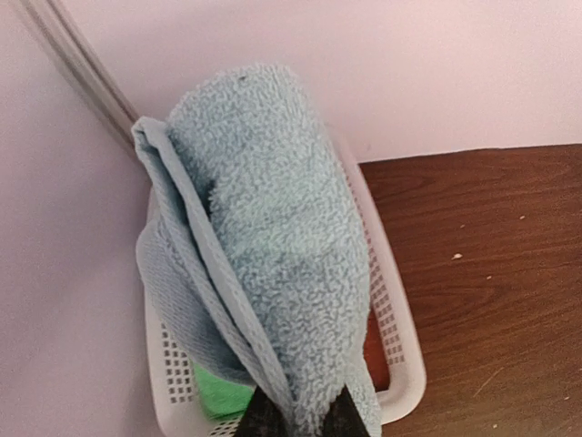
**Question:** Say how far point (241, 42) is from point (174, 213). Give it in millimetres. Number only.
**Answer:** 275

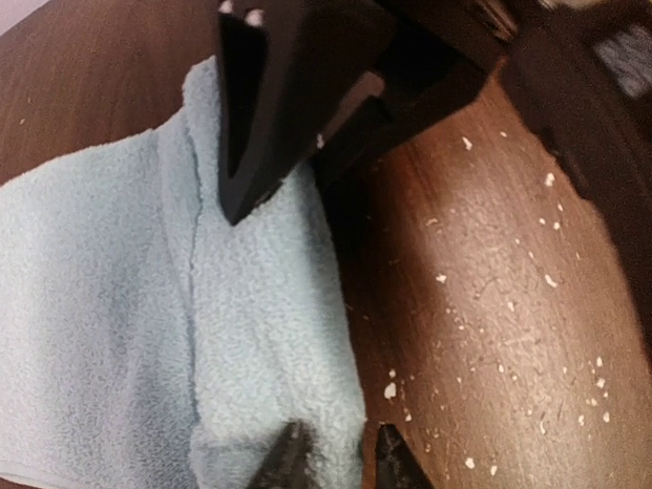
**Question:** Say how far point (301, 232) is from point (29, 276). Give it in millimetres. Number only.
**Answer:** 125

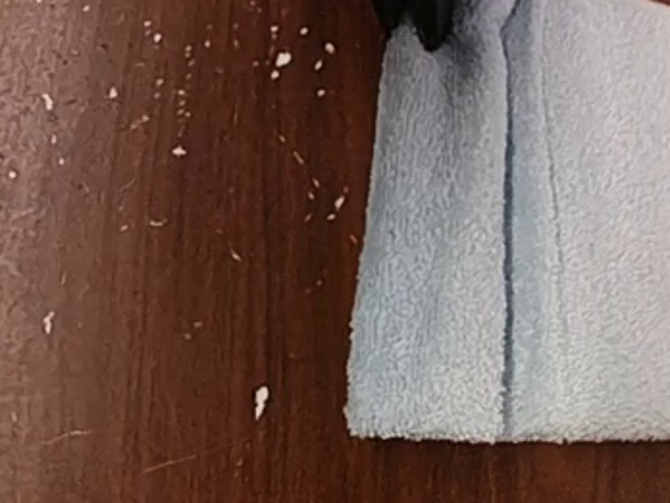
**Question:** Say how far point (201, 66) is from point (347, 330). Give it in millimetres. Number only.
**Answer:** 92

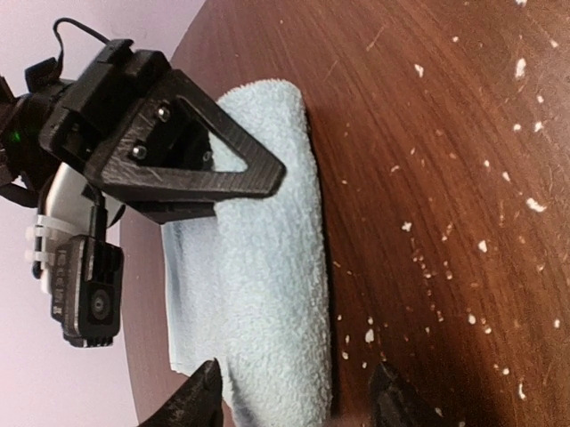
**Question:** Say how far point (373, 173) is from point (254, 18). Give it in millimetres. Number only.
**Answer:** 197

